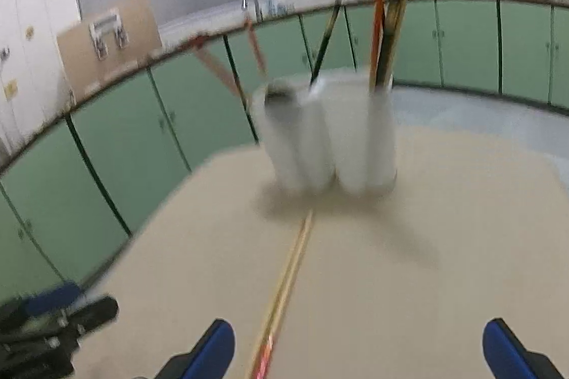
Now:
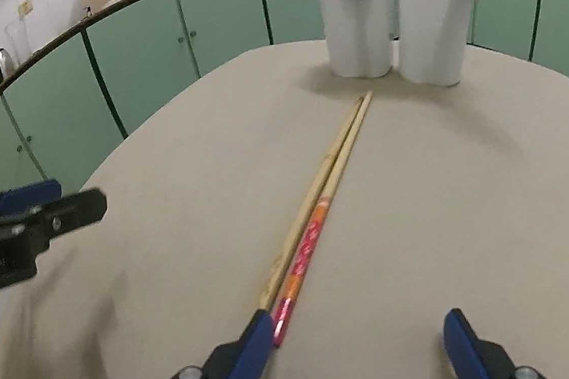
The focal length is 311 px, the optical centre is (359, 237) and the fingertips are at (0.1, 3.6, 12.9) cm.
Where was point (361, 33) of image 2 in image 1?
[297, 156]
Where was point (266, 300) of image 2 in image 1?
out of view
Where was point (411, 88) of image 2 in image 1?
[348, 200]
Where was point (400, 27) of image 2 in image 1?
[331, 144]
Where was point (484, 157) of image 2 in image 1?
[401, 275]
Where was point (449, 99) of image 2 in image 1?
[382, 207]
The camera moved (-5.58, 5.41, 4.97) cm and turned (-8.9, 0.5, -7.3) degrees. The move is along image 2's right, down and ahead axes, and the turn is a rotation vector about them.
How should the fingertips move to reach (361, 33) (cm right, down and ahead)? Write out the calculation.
Same point in image 1: (297, 156)
Lens distortion: too large to triangulate
Depth by eye ≈ 25.5 cm
Right of the camera ≈ 0.2 cm
Down from the camera ≈ -19.9 cm
From the fingertips = (right, down, depth) − fingertips = (0.2, -19.9, 25.5) − (0.1, 3.6, 12.9) = (0.1, -23.5, 12.6) cm
Would closing now pinch that exact spot? no
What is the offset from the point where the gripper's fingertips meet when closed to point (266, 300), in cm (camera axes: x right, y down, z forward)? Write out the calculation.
Same point in image 1: out of view, so can't triangulate
Depth by eye ≈ 13.5 cm
Right of the camera ≈ -4.2 cm
Down from the camera ≈ 2.9 cm
From the fingertips = (right, down, depth) − fingertips = (-4.2, 2.9, 13.5) − (0.1, 3.6, 12.9) = (-4.3, -0.7, 0.6) cm
Would closing now pinch that exact spot? maybe
